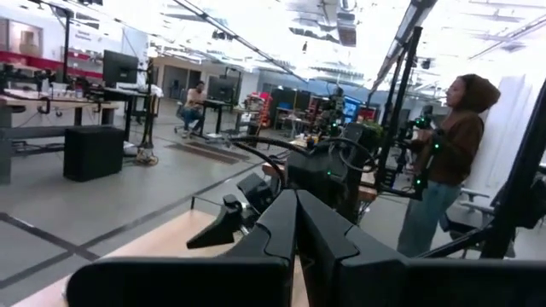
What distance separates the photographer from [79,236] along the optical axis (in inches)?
82.11

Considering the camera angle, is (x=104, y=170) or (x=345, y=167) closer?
(x=345, y=167)

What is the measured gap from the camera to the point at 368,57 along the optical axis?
4.98 m

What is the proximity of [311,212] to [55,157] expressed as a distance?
175.28 inches

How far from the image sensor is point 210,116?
588.9cm

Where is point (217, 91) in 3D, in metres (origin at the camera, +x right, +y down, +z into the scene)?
(-1.122, -1.267, 5.463)

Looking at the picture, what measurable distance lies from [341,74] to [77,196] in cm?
447.0

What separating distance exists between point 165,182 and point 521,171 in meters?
3.47

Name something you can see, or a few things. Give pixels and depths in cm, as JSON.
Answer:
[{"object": "person", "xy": [449, 162], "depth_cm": 178.2}]

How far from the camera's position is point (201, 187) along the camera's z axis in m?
3.54

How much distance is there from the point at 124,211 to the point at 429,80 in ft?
16.22

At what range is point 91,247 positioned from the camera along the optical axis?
1.99 metres

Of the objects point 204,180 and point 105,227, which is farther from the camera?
point 204,180

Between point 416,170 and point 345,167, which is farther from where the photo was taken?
point 416,170

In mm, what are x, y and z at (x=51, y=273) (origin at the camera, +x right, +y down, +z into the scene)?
(-1371, 724, 1679)

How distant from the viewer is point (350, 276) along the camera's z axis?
0.05m

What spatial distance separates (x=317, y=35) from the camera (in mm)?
5045

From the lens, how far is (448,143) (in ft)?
5.80
